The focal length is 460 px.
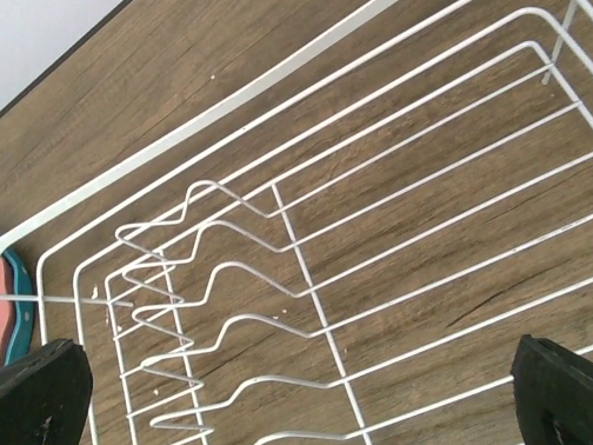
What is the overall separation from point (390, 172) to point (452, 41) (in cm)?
10.6

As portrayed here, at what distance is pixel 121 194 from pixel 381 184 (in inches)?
9.84

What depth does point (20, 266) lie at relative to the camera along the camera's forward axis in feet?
1.459

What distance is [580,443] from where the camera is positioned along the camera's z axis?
81mm

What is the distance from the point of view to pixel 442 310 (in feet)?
0.952

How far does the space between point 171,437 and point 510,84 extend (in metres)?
0.351

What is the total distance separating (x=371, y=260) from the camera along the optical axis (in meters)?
0.314

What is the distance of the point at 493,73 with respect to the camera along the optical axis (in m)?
0.308

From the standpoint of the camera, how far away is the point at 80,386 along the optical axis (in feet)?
0.308

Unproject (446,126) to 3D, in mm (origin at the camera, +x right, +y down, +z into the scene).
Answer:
(104, -66, 314)

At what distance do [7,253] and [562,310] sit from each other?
47.3cm

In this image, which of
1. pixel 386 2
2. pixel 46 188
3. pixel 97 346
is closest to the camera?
pixel 386 2

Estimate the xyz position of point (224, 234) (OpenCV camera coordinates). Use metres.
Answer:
(-0.058, 0.010, 0.372)

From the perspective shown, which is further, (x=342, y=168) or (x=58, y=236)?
(x=58, y=236)

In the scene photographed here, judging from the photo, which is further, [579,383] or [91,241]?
[91,241]

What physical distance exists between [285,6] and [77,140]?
25.8 centimetres

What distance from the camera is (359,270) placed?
318 millimetres

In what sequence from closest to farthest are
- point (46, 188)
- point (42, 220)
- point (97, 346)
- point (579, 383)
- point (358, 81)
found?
point (579, 383)
point (42, 220)
point (358, 81)
point (97, 346)
point (46, 188)

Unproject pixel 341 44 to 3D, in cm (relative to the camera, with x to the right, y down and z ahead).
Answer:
(3.7, -14.4, 36.4)

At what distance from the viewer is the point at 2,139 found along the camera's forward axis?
53.8 cm

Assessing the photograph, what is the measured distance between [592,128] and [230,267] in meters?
0.265

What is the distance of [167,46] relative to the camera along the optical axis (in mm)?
453

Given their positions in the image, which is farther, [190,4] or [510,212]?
[190,4]
